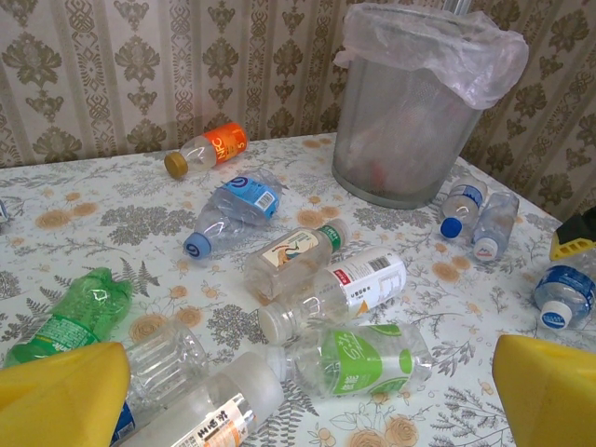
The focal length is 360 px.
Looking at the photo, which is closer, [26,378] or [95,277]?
[26,378]

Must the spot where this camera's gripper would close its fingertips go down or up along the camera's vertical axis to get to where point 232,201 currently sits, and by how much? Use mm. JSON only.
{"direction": "up", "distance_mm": 66}

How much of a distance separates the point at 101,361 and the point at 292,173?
61.8 centimetres

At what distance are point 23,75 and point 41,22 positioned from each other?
3.14 inches

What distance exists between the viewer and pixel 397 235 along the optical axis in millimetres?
587

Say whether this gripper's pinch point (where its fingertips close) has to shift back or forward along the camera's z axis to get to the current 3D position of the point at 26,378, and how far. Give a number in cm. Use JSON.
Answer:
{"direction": "back", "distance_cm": 2.2}

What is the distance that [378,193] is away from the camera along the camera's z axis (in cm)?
63.5

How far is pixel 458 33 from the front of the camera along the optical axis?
58.6 cm

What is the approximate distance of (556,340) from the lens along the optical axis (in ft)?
1.52

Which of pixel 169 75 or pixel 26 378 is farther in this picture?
pixel 169 75

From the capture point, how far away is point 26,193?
20.77 inches

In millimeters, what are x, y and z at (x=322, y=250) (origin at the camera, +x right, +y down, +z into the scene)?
(27, 34, 460)

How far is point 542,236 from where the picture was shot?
0.65 metres

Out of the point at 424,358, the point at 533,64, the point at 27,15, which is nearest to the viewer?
the point at 424,358

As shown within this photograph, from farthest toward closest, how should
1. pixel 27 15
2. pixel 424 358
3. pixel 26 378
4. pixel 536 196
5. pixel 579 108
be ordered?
pixel 536 196 → pixel 579 108 → pixel 27 15 → pixel 424 358 → pixel 26 378

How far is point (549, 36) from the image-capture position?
712mm

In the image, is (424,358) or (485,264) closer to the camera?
(424,358)

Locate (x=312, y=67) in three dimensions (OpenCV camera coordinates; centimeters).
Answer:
(2.4, -33.0, 76.2)

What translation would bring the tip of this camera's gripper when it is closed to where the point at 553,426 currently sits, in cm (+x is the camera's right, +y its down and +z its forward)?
(5.0, 0.7, -2.1)

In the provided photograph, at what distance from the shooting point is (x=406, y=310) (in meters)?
0.47

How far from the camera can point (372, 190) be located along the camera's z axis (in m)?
0.64

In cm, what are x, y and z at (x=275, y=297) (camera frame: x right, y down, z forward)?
(-3.0, 8.5, 42.1)

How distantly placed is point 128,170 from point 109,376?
23.43 inches

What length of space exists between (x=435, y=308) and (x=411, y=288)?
0.135 ft

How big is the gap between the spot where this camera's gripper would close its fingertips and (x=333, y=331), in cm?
27.5

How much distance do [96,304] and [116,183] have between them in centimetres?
29.3

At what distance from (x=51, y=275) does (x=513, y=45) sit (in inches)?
25.78
